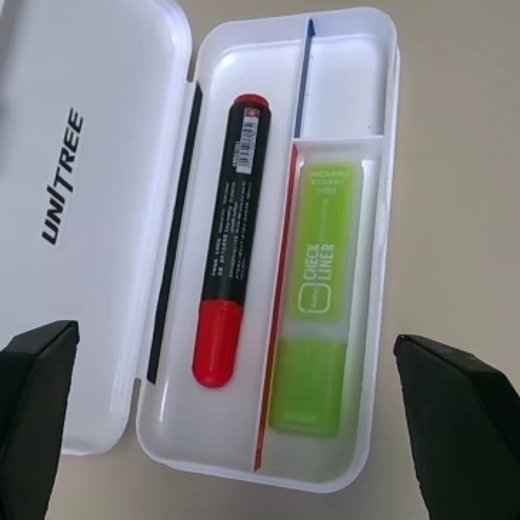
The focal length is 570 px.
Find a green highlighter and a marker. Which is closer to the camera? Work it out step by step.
Green highlighter: at (307, 375), depth ≈ 20.4 cm
Marker: at (250, 116), depth ≈ 23.4 cm
Depths: 20.4 < 23.4
Closer to the camera: green highlighter
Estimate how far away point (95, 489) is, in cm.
23.1
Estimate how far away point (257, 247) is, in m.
0.23
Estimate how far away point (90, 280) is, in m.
0.22
